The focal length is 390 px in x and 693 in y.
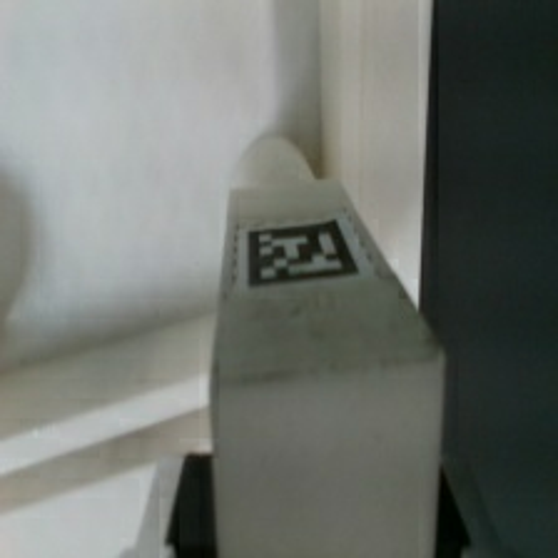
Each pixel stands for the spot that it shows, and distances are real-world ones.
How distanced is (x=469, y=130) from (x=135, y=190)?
125 millimetres

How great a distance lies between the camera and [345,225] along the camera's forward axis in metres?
0.09

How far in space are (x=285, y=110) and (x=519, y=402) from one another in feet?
0.47

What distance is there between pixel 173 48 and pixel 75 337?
0.07 meters

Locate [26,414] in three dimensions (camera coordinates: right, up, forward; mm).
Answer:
(-84, -26, 129)

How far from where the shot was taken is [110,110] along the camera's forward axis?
0.13 meters

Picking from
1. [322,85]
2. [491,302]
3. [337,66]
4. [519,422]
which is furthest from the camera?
[519,422]

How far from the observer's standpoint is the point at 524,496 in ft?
0.68

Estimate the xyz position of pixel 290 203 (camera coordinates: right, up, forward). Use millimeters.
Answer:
(2, 10, 95)

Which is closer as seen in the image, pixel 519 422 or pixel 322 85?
pixel 322 85

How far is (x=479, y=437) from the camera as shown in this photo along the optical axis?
191mm

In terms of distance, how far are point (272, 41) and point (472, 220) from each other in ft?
0.30

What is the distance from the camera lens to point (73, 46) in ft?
0.40

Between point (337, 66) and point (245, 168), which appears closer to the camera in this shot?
point (337, 66)

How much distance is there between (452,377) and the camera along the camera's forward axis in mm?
179

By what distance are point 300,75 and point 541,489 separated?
7.15 inches

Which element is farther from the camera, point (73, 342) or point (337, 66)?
point (73, 342)

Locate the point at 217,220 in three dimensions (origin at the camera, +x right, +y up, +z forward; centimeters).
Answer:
(-2.4, 1.1, 14.2)

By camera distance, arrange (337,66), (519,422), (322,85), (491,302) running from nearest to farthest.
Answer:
(337,66), (322,85), (491,302), (519,422)

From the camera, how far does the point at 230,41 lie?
0.13 metres

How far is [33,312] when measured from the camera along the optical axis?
0.454 feet

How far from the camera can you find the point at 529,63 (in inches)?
5.92

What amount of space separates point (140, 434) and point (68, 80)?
0.221 ft
